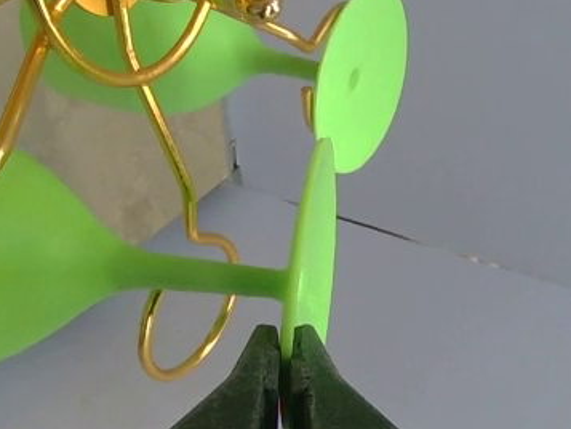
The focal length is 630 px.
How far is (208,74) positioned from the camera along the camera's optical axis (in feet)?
0.93

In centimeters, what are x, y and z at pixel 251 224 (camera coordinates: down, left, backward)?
(1.3, 3.9, -72.3)

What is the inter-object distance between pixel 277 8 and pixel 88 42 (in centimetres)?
16.8

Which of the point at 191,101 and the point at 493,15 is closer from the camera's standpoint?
the point at 191,101

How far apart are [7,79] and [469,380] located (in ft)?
1.45

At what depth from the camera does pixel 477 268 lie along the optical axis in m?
0.65

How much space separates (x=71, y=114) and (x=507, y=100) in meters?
0.38

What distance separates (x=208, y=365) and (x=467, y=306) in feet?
0.84

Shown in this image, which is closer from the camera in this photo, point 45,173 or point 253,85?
point 45,173

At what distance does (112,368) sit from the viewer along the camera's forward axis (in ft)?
1.80

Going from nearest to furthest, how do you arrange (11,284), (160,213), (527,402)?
(11,284), (527,402), (160,213)

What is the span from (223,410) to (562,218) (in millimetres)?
581

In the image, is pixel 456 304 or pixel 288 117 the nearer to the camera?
pixel 456 304

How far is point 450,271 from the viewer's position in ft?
2.13

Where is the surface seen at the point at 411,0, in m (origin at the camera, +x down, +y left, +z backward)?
(-0.188, -0.112, -0.563)

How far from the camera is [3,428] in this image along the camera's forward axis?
497 mm

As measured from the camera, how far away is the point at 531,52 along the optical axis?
1.750ft

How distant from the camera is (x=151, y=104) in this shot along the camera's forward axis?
0.585 ft

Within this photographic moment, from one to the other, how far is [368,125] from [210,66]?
0.243ft

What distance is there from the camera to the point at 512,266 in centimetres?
65.4

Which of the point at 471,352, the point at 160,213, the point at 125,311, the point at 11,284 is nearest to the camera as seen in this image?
the point at 11,284

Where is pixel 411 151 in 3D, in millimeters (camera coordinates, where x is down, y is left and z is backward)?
(-64, -129, -647)

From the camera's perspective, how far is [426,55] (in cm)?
58.4
